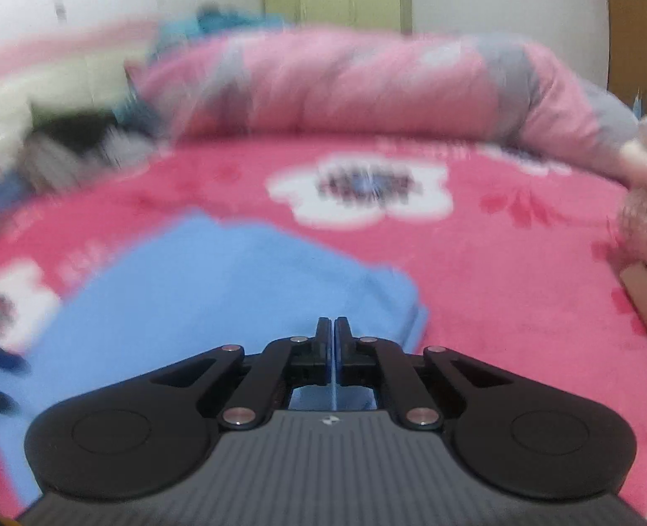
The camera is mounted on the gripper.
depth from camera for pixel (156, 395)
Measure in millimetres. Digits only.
56

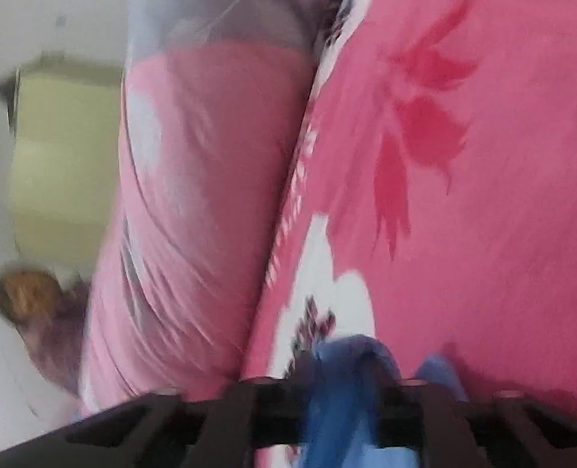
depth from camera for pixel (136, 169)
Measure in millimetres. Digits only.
503

